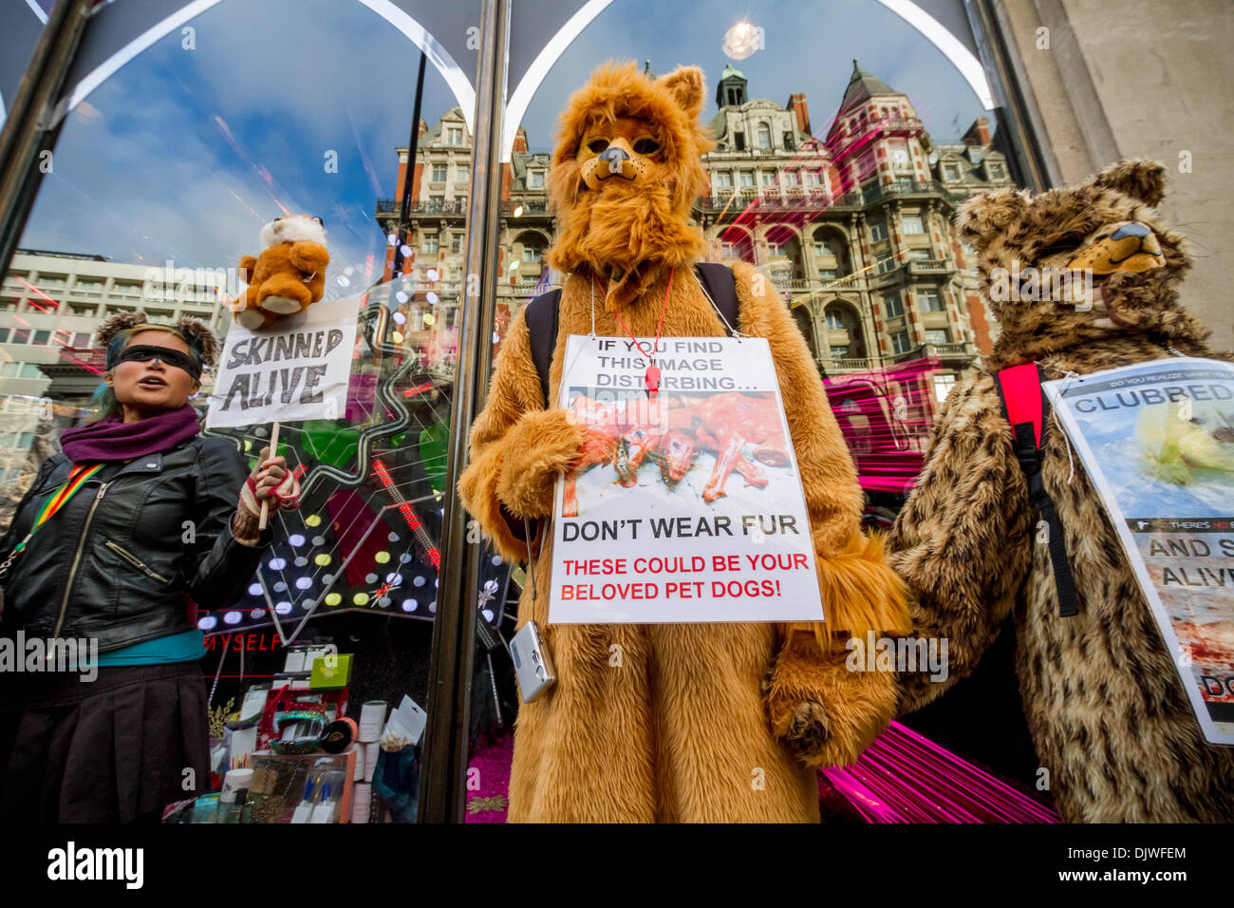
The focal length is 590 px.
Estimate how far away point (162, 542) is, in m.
1.320
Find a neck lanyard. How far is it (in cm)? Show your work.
Location: (650, 357)
Endpoints: (646, 394), (669, 268)
Span in pixels = sqrt((669 - 646)^2 + (394 - 268)^2) = 128 px
Actual span ≈ 20.3 cm
Depth = focal length * actual span / span in pixels = 590 * 20.3 / 128 = 93.6 cm
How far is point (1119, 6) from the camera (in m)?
1.828
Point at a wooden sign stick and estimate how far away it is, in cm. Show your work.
Location: (268, 498)
Endpoints: (262, 529), (276, 423)
Span in pixels = sqrt((276 - 262)^2 + (529 - 423)^2) = 107 px
Actual span ≈ 22.6 cm
Depth = focal length * actual span / span in pixels = 590 * 22.6 / 107 = 124.6 cm
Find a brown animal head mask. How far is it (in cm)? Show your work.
Location: (629, 178)
Endpoints: (609, 309), (645, 77)
Span in pixels = sqrt((645 - 609)^2 + (309 - 77)^2) = 235 px
Actual span ≈ 45.8 cm
Depth = focal length * actual span / span in pixels = 590 * 45.8 / 235 = 115.0 cm
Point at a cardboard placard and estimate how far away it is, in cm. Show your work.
Location: (682, 488)
Endpoints: (652, 340), (703, 619)
Span in pixels = sqrt((703 - 652)^2 + (619 - 340)^2) = 284 px
Actual span ≈ 40.8 cm
Depth = focal length * actual span / span in pixels = 590 * 40.8 / 284 = 84.8 cm
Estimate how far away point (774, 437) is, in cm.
88.6
